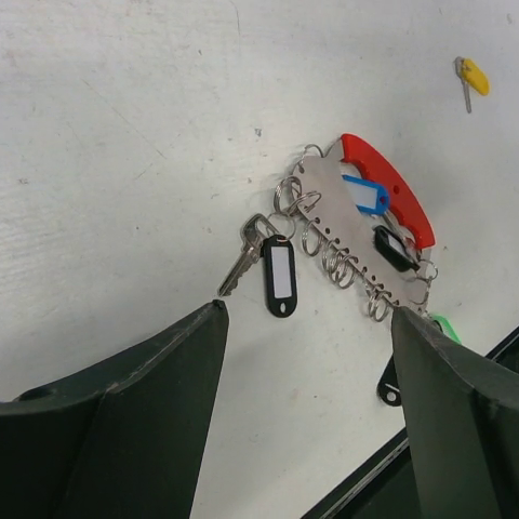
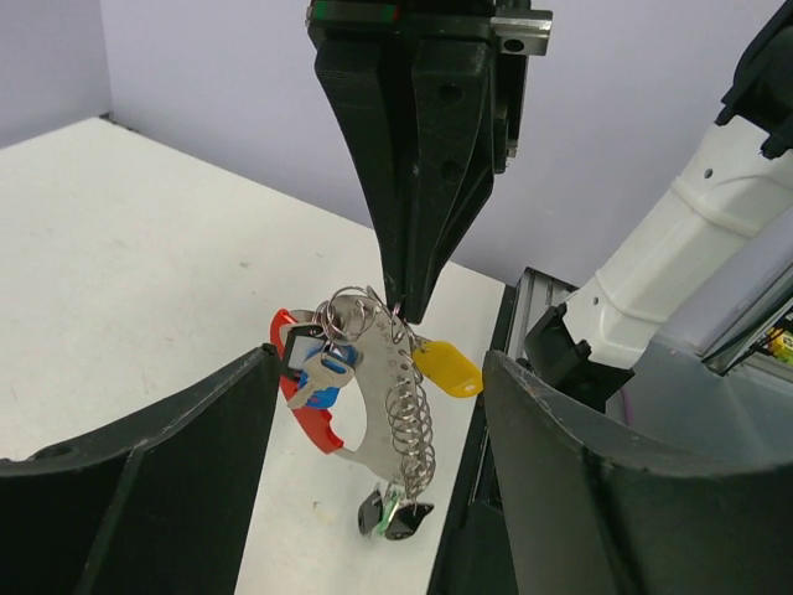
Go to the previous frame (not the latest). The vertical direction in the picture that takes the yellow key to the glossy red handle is down.
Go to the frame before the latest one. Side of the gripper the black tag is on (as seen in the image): left
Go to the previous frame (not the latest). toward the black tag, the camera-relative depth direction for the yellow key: closer
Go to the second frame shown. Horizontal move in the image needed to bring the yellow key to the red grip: left.
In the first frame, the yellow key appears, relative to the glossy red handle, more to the right.
